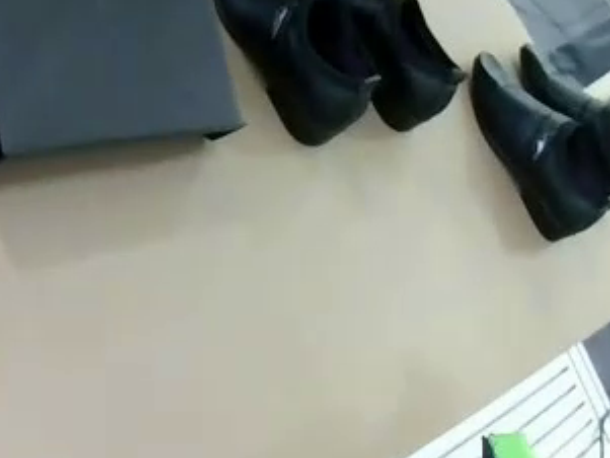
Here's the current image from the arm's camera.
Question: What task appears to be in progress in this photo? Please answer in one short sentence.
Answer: The task appears to involve handling or arranging footwear, although no object is visibly being held.

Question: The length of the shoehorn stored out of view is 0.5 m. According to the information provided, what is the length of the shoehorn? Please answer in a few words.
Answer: 0.5 m

Question: So is the shoes at x=280, y=39 further from the camera than 90 cm, would you say?
Answer: no

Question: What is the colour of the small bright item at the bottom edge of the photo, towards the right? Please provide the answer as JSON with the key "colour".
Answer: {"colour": "green"}

Question: What's the front-to-back distance from the spot at pixel x=110, y=142 to the spot at pixel x=209, y=217, relative to the camera (cm)? Just the number.
Answer: 9.1

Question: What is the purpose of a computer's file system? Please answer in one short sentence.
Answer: A file system organises how data is stored and retrieved on a storage device.

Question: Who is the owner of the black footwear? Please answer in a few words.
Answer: Cannot be determined from the photo.

